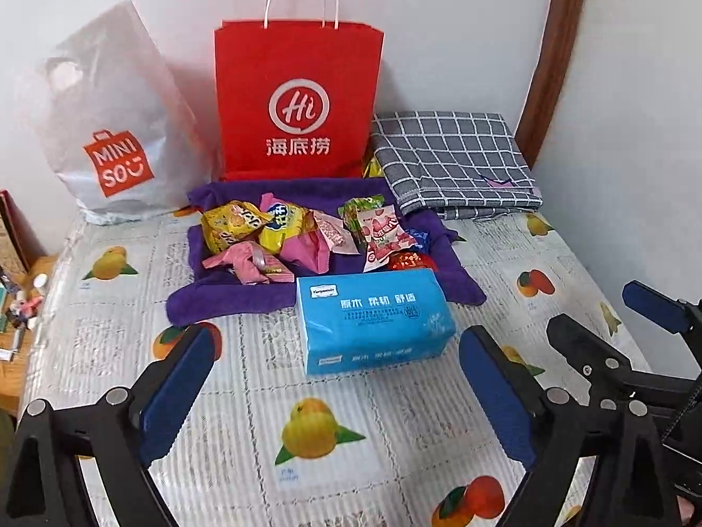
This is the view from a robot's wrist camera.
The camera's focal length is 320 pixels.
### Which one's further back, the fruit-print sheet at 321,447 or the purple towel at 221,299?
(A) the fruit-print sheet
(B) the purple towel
B

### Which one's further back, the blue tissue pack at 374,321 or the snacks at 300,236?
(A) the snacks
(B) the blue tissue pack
A

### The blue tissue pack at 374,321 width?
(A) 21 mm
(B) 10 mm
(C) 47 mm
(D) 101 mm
D

